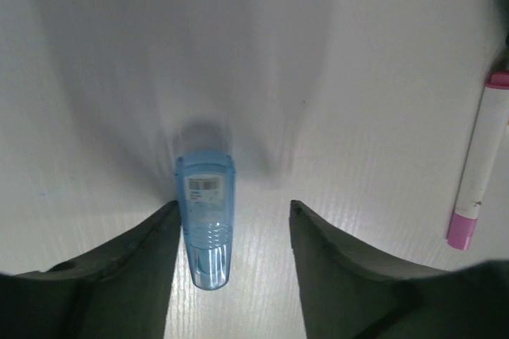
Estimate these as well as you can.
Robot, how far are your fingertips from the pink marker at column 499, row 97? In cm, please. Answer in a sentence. Distance from the claw tips to the pink marker is estimated at 14.4 centimeters.
